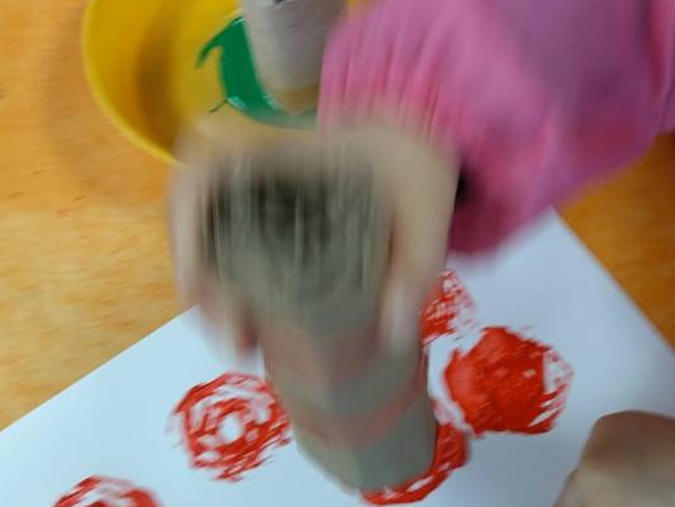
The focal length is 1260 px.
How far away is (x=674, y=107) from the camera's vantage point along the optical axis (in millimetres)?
583

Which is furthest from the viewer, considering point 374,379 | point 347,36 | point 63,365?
point 63,365

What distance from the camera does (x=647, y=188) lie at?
60cm

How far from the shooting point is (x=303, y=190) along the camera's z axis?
0.39 metres

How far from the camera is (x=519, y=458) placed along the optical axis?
569mm

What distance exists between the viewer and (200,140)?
607mm

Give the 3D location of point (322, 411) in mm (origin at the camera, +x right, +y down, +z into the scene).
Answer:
(-4, 53, 433)

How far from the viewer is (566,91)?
20.4 inches

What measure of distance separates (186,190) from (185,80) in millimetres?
276

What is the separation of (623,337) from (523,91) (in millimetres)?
148

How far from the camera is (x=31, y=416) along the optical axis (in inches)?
23.7

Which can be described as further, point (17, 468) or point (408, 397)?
point (17, 468)

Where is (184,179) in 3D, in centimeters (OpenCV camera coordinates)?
(-5, -2, 40)

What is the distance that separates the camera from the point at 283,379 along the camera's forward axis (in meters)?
0.42

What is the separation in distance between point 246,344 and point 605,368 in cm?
23

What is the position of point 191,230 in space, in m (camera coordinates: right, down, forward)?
(-0.04, -0.01, 0.39)

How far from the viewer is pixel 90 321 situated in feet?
2.03

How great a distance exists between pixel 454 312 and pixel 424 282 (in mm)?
180

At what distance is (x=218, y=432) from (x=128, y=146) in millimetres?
152

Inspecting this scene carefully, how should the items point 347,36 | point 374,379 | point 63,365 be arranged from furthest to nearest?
point 63,365 > point 347,36 > point 374,379

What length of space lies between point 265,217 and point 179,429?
0.24 m

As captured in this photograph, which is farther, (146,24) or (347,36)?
(146,24)

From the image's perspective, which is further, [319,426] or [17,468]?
[17,468]
